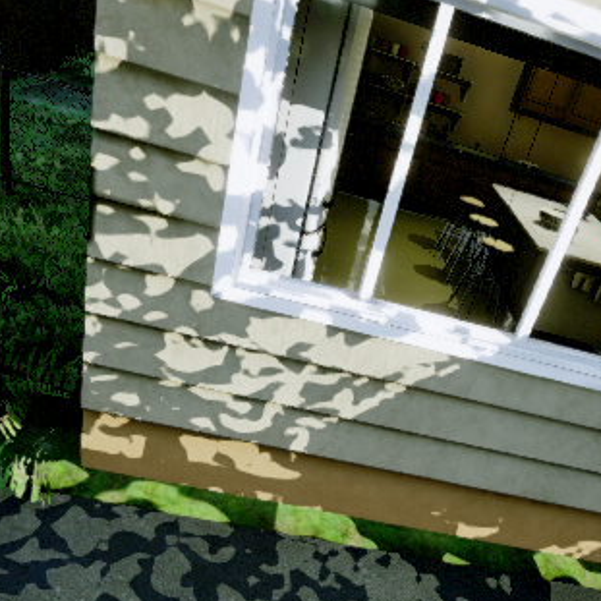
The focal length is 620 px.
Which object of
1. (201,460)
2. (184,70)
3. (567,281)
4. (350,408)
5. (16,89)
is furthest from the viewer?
(16,89)

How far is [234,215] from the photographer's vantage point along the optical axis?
102 inches

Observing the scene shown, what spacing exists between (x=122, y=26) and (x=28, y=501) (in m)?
1.97

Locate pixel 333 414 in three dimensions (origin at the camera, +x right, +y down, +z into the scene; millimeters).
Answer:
(162, 550, 2906)

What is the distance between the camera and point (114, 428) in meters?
3.08

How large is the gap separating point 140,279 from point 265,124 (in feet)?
2.71

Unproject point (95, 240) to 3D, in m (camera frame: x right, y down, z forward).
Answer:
(-0.79, -0.21, 2.69)

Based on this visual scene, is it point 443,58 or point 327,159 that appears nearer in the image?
point 327,159

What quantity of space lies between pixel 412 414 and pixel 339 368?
431 millimetres

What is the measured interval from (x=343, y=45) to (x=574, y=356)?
171cm

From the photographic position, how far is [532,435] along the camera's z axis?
286 centimetres

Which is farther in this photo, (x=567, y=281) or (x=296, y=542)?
(x=567, y=281)

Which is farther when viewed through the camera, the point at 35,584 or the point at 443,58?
the point at 443,58

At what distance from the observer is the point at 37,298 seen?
4.26m

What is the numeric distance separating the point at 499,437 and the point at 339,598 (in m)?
1.08

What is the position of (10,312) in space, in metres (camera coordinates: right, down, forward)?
(-1.69, 0.11, 4.06)

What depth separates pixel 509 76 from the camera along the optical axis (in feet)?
25.4

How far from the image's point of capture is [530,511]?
10.1 ft

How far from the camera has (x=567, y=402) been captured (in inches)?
109

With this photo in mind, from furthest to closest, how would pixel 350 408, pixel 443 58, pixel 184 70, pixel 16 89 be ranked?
pixel 16 89 > pixel 443 58 > pixel 350 408 > pixel 184 70

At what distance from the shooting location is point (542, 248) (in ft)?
15.0

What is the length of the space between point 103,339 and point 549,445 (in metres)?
2.15

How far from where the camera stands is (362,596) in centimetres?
266
